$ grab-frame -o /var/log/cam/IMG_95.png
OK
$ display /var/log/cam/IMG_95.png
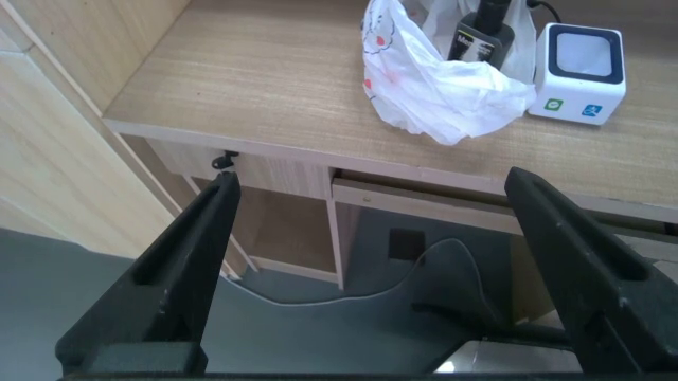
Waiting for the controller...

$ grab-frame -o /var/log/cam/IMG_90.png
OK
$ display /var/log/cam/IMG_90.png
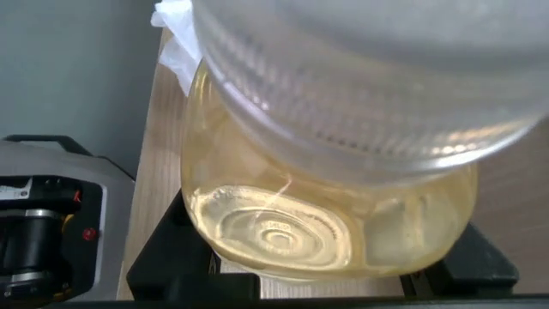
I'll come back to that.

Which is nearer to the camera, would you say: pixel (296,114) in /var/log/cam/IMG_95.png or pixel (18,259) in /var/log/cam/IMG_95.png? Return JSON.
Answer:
{"result": "pixel (296,114) in /var/log/cam/IMG_95.png"}
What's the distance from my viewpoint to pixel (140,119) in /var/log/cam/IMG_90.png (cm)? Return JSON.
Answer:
{"result_cm": 112.1}
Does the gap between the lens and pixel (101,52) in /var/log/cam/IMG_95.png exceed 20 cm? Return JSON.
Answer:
{"result": true}
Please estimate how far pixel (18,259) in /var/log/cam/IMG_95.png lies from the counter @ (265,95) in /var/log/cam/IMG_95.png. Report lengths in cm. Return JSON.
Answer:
{"result_cm": 124.8}
